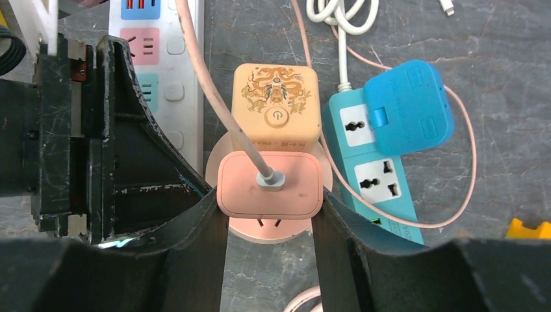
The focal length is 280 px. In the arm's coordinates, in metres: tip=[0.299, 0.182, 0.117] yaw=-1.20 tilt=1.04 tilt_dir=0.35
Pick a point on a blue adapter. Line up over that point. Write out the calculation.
Blue adapter: at (410, 118)
Spot straight below the gripper: (271, 188)
Offset right in the image ≈ 0.102 m
Offset up in the image ≈ 0.052 m
Image right, in the arm's axes = (cos(yaw), sin(yaw)) = (cos(-1.20), sin(-1.20)) = (0.362, -0.932)
Image up, in the arm's axes = (-sin(yaw), cos(yaw)) = (0.932, 0.362)
Move = offset right · image right + offset up · image up = 0.102 · (0.362, -0.932) + 0.052 · (0.932, 0.362) = (0.085, -0.076) m
Target = tip + move = (0.299, 0.182) + (0.085, -0.076) = (0.384, 0.106) m
Distance to move = √(0.085² + (-0.076)²) = 0.114 m
Already lined up (within 0.02 m)? 0.114 ≥ 0.02, so no
